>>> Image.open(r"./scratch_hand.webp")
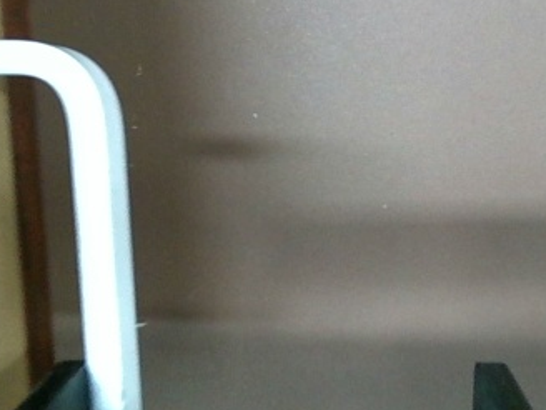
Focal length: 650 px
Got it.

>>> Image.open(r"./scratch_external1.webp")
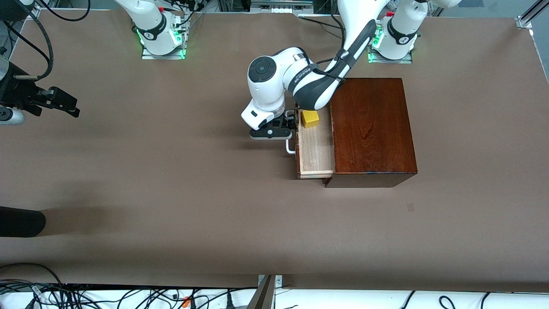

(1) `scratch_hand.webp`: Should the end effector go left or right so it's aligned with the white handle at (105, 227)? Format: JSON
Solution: {"answer": "left"}
